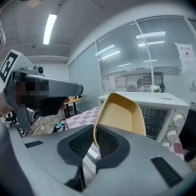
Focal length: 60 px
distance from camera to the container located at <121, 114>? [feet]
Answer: 0.6
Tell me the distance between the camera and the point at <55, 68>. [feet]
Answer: 7.8
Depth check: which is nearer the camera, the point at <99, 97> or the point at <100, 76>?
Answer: point at <99, 97>
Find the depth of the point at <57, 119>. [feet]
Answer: 6.1
